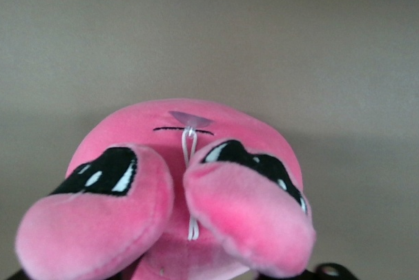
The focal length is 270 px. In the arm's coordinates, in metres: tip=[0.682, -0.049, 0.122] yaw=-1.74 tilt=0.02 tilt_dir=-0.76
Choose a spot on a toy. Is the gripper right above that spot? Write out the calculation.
Toy: at (187, 199)
Where the gripper would land: (198, 234)
Error right in the picture ≈ -0.002 m
Error up in the picture ≈ 0.037 m
Picture right, in the arm's axes = (cos(yaw), sin(yaw)) = (cos(-1.74), sin(-1.74)) = (-0.168, -0.986)
Picture up, in the arm's axes = (-sin(yaw), cos(yaw)) = (0.986, -0.168)
Move = error right · picture right + error up · picture up = -0.002 · (-0.168, -0.986) + 0.037 · (0.986, -0.168) = (0.037, -0.004) m
Goal = tip + move = (0.682, -0.049) + (0.037, -0.004) = (0.719, -0.053) m
Length of the move = √(0.037² + (-0.004)²) = 0.037 m
Lined up (within 0.02 m)? 0.037 ≥ 0.02, so no
